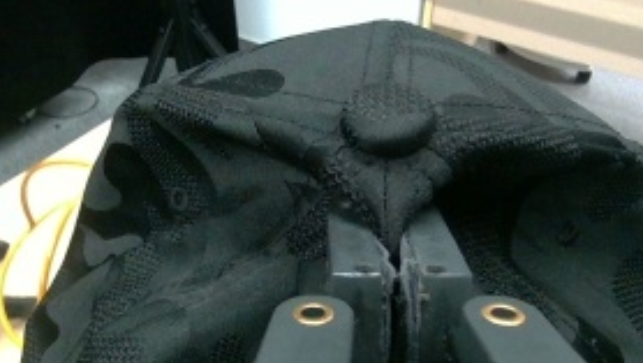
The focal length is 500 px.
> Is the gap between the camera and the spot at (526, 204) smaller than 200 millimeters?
Yes.
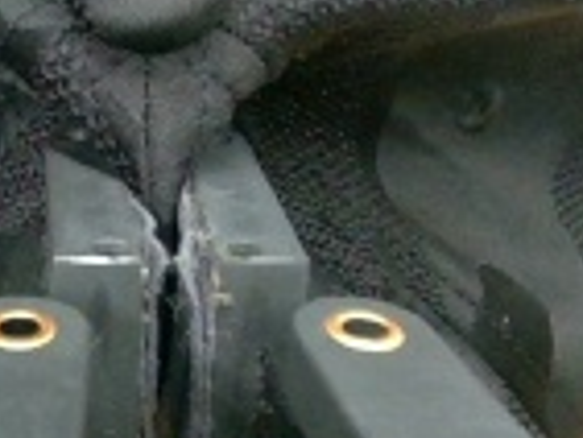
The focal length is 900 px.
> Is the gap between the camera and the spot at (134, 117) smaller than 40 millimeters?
No.
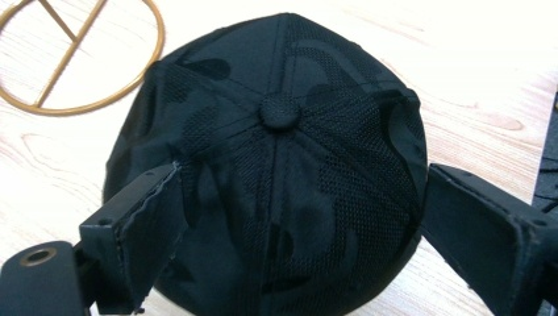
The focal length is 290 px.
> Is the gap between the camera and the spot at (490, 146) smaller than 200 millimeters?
No.
